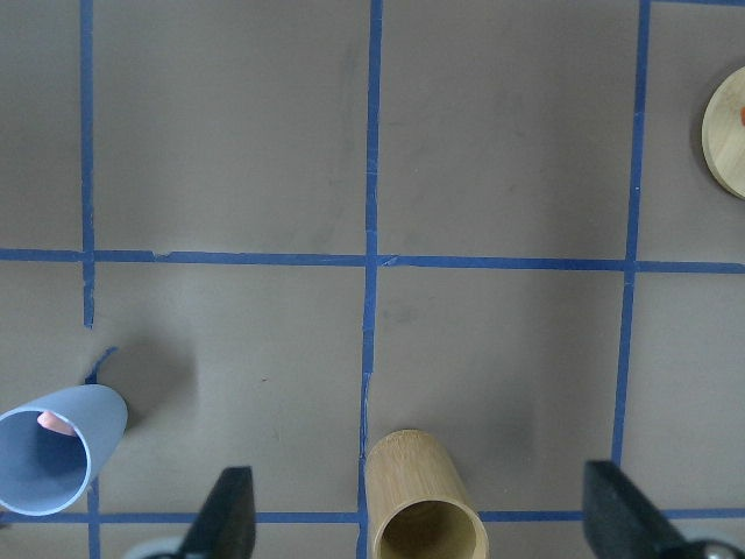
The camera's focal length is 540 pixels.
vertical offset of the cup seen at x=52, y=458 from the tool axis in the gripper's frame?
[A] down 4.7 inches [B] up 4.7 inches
[A]
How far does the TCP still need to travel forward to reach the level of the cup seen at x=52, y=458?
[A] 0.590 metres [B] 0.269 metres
[B]
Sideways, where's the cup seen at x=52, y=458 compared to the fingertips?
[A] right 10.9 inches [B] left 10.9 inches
[B]
